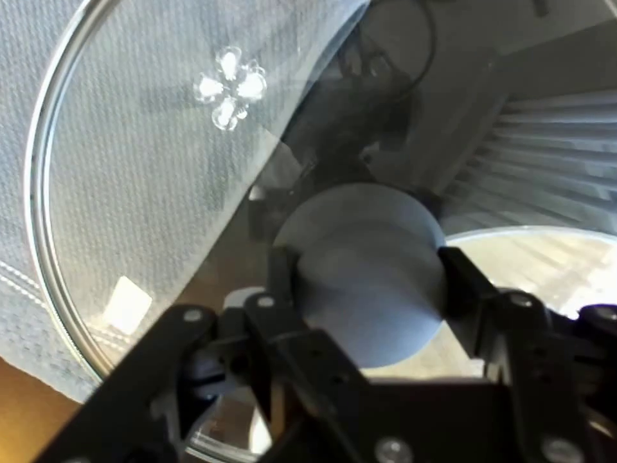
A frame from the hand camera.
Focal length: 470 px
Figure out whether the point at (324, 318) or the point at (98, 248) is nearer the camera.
point at (324, 318)
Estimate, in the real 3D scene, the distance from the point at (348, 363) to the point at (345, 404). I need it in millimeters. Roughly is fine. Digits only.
14
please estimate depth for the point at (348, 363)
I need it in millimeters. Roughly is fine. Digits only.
94
